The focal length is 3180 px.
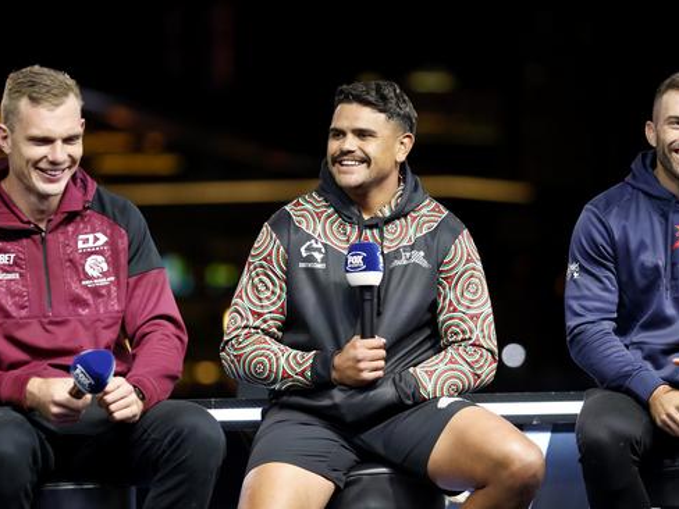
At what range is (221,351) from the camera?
944 centimetres

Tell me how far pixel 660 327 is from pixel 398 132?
3.29 feet

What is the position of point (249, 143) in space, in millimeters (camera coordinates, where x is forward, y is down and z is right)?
(37449, -1301, -1055)

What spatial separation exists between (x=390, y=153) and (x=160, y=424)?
1359mm

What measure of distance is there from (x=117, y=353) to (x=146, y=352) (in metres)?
0.25

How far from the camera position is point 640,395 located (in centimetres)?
937

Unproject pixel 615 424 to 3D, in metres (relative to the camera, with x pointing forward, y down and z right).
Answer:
(9.09, 0.49, 0.79)

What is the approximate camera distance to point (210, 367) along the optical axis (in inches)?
1139

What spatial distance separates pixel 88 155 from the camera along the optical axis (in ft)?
111

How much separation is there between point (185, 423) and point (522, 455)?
93cm

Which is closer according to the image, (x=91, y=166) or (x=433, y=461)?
(x=433, y=461)

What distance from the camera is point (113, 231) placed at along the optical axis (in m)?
9.44

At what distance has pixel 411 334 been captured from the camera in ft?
31.1

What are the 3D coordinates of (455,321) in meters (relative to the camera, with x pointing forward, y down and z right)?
(9.36, 0.20, 0.34)

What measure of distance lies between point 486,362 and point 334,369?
1.79ft

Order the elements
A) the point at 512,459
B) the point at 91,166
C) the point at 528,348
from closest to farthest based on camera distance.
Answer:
the point at 512,459, the point at 528,348, the point at 91,166

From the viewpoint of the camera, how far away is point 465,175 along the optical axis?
37.2 meters

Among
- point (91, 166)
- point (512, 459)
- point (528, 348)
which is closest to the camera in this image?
point (512, 459)

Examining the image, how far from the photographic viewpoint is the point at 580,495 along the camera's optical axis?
10352mm

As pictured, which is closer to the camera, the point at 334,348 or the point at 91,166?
the point at 334,348

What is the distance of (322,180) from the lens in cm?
981

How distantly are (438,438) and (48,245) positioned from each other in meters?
1.31

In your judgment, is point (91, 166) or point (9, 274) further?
point (91, 166)
